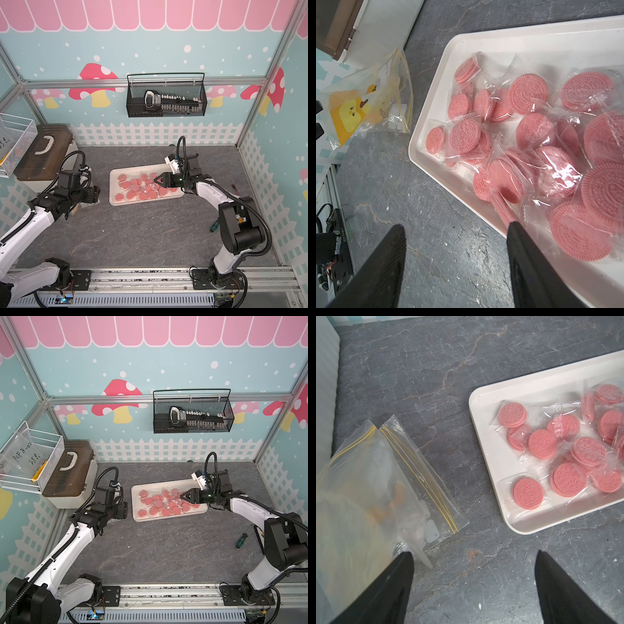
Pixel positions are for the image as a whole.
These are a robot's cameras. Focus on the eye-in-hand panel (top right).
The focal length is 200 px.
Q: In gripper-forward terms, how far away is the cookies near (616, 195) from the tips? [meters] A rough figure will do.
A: 0.04 m
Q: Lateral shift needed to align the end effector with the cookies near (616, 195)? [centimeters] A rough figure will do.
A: 11 cm right
